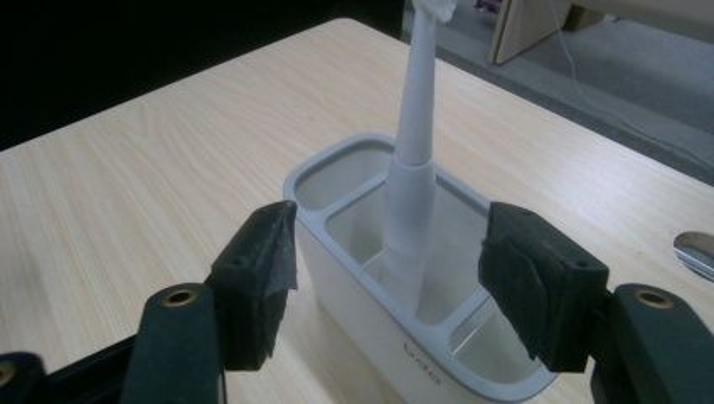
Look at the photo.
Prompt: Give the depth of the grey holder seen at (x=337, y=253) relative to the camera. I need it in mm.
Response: Depth: 163 millimetres.

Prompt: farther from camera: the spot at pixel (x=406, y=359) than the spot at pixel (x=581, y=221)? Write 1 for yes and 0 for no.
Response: 0

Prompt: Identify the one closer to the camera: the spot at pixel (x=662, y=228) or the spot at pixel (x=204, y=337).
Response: The spot at pixel (x=204, y=337), it seems.

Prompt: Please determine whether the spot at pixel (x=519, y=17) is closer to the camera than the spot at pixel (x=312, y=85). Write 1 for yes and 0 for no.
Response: 0

